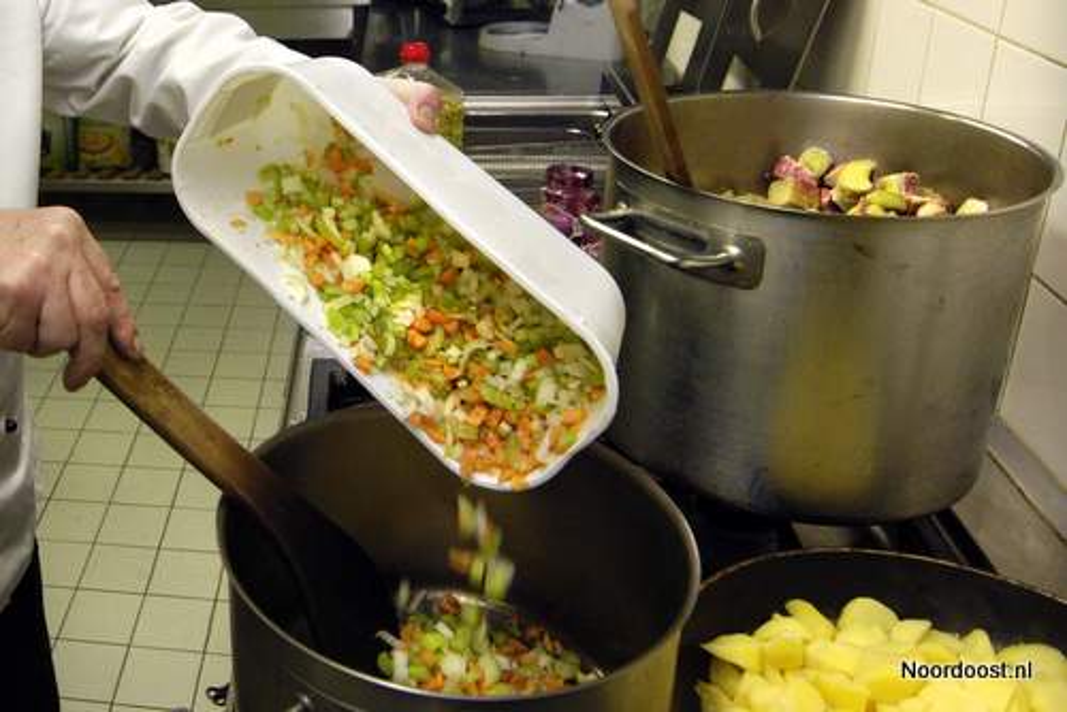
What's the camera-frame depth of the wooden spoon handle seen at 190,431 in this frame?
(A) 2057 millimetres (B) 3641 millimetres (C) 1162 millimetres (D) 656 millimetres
C
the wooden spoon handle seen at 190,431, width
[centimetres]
3.1 centimetres
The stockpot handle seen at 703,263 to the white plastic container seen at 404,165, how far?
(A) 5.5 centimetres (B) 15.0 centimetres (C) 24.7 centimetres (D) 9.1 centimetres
C
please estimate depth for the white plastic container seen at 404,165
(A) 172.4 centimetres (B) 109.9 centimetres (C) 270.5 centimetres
B
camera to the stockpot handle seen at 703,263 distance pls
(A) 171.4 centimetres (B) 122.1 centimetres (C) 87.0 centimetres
B
